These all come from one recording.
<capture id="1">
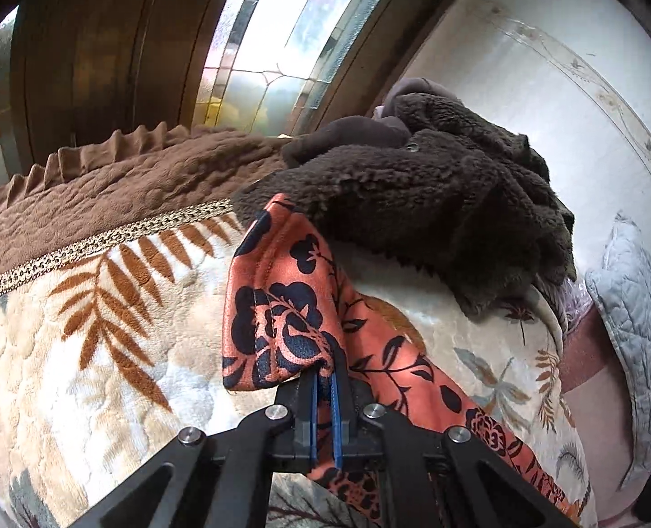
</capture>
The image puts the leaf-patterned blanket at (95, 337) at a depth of 10 centimetres.
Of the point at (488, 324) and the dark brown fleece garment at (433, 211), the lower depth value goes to the dark brown fleece garment at (433, 211).
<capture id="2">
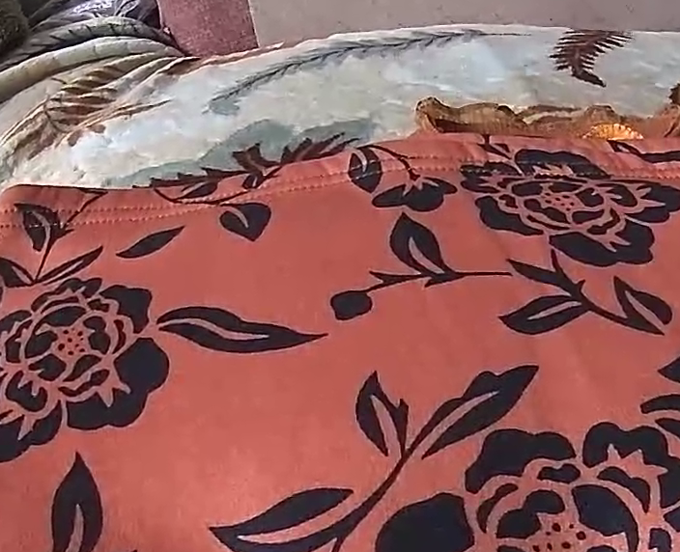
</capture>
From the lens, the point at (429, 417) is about 13 centimetres away.
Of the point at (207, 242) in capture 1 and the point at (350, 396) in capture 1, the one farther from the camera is the point at (207, 242) in capture 1.
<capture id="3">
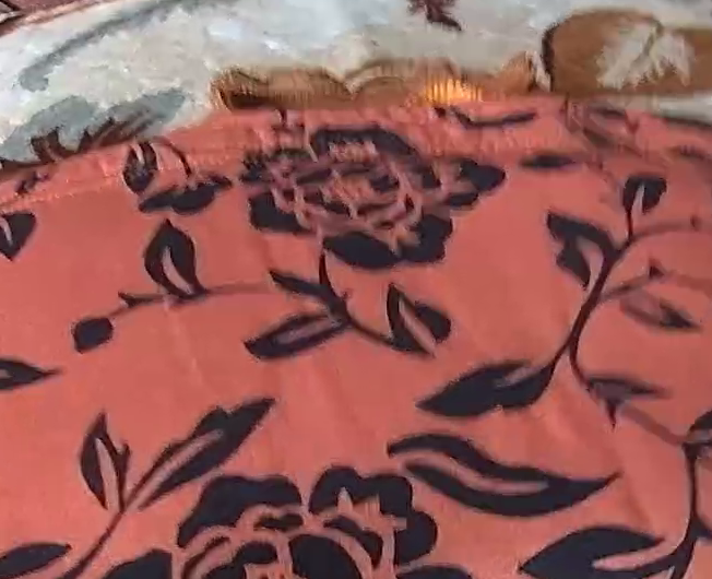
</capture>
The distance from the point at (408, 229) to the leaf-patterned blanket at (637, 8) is 33 centimetres.
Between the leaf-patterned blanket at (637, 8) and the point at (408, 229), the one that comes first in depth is the point at (408, 229).
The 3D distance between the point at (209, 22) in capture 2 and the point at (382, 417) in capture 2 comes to 52 centimetres.
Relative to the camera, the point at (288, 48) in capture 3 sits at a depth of 33 centimetres.
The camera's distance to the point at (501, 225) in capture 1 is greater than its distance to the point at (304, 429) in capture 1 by 16 centimetres.
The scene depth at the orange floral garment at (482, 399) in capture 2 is 13 centimetres.
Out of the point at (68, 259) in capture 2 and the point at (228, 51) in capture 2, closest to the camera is the point at (68, 259) in capture 2.
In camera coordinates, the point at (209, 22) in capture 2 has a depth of 54 centimetres.
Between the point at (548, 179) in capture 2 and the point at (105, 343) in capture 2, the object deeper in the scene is the point at (548, 179) in capture 2.
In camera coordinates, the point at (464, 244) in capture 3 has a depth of 18 centimetres.
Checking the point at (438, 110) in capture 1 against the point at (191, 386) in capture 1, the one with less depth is the point at (191, 386) in capture 1.
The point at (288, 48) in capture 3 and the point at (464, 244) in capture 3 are 20 centimetres apart.
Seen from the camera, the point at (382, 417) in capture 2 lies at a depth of 13 centimetres.
